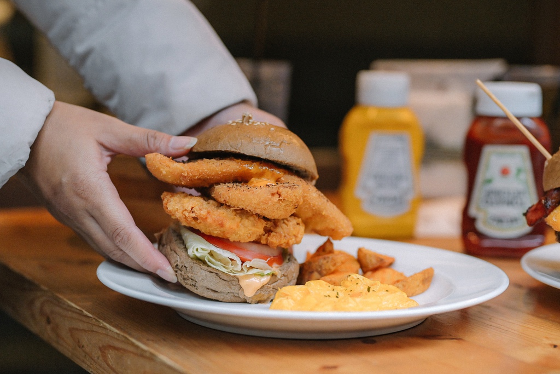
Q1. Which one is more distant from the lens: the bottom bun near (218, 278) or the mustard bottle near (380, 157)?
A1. The mustard bottle is the farther one.

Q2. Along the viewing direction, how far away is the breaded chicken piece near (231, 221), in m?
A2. Somewhere near 0.574 meters.

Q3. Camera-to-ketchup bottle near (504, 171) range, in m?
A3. Roughly 0.771 meters.

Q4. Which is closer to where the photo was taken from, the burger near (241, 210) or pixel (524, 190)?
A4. The burger near (241, 210) is nearer.

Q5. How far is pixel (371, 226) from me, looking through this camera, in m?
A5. 0.878 meters, roughly.

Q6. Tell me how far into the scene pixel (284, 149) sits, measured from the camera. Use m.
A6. I'd say 0.586 meters.

